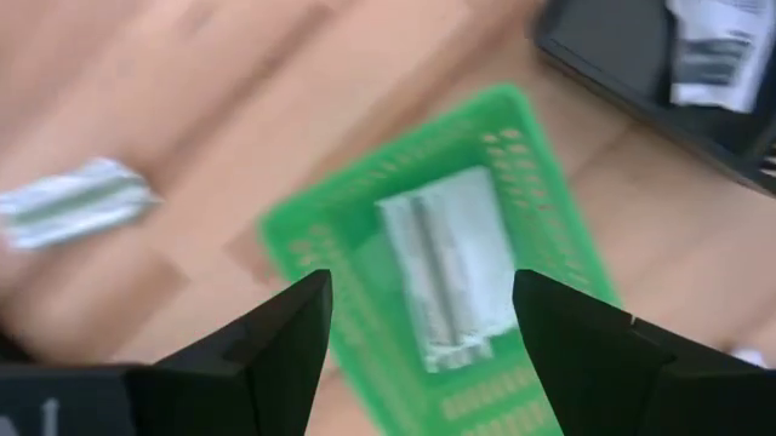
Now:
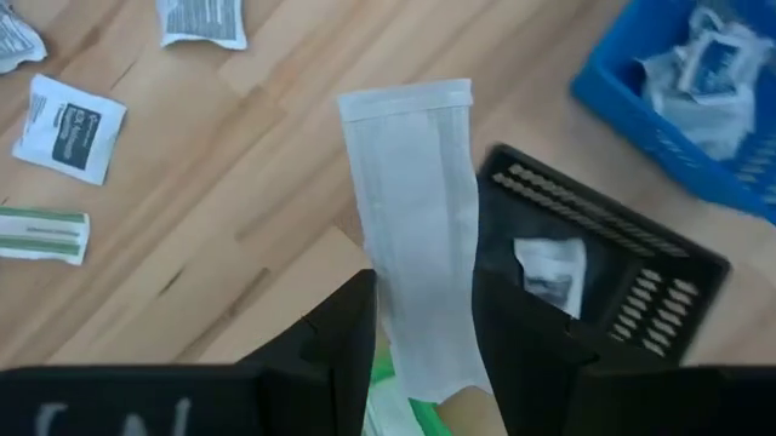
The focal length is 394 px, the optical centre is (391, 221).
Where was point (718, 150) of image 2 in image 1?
out of view
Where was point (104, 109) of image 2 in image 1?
out of view
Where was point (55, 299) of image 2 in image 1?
[48, 28]
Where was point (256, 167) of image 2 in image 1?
out of view
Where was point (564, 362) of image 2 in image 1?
on the gripper
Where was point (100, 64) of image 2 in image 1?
out of view
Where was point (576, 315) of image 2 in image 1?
[743, 104]
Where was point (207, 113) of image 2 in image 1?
out of view
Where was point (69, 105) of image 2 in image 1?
out of view
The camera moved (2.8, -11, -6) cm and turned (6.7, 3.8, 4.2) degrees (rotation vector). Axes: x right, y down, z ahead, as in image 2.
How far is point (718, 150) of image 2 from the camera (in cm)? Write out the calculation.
In image 1: out of view, so can't triangulate
Depth by eye ~ 24.8 cm
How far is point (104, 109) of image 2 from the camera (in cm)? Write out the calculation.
In image 1: out of view, so can't triangulate
Depth by eye ~ 23.8 cm
